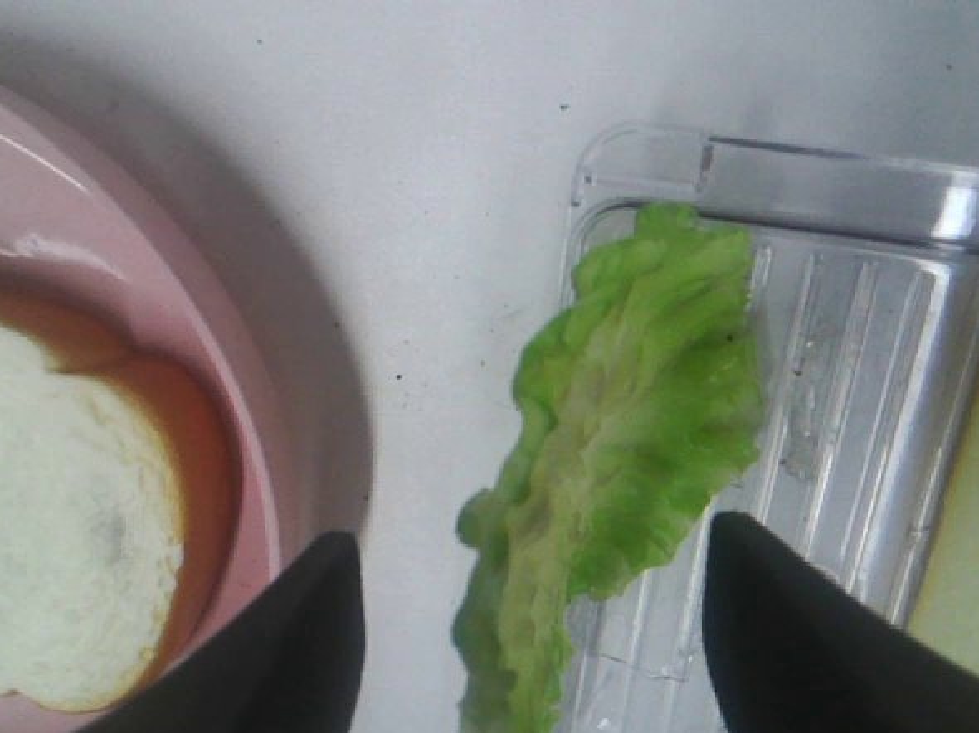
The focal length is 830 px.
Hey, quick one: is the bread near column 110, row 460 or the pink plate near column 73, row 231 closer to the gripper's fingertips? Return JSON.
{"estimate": "bread"}

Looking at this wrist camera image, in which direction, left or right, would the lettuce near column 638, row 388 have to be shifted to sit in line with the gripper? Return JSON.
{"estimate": "left"}

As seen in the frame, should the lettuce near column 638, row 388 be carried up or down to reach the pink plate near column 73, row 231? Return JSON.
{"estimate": "up"}

